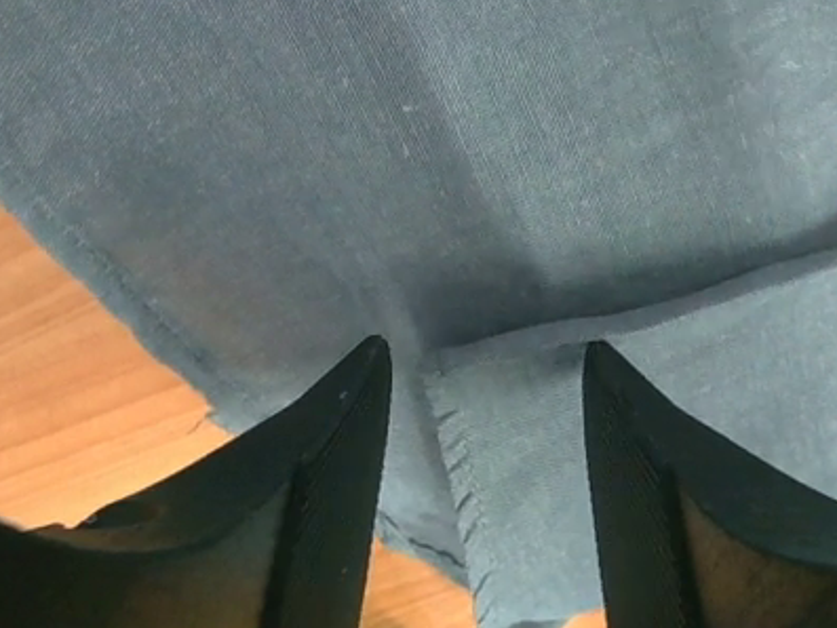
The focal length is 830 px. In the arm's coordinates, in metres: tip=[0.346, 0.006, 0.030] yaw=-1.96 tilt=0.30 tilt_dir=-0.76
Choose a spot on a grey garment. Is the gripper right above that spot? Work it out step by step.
Grey garment: pixel (492, 55)
Going straight down, the gripper lands at: (477, 318)
Gap right in the picture ≈ 0.003 m
Gap up in the picture ≈ 0.052 m
Picture right, in the arm's axes = (cos(yaw), sin(yaw)) = (cos(-1.96), sin(-1.96)) = (-0.379, -0.925)
Picture up, in the arm's axes = (-sin(yaw), cos(yaw)) = (0.925, -0.379)
Move = gap right × picture right + gap up × picture up = 0.003 × (-0.379, -0.925) + 0.052 × (0.925, -0.379) = (0.047, -0.022) m
New position = tip + move = (0.346, 0.006) + (0.047, -0.022) = (0.393, -0.016) m
Distance to move = √(0.047² + (-0.022)²) = 0.052 m
Lined up (within 0.02 m)? 0.052 ≥ 0.02, so no
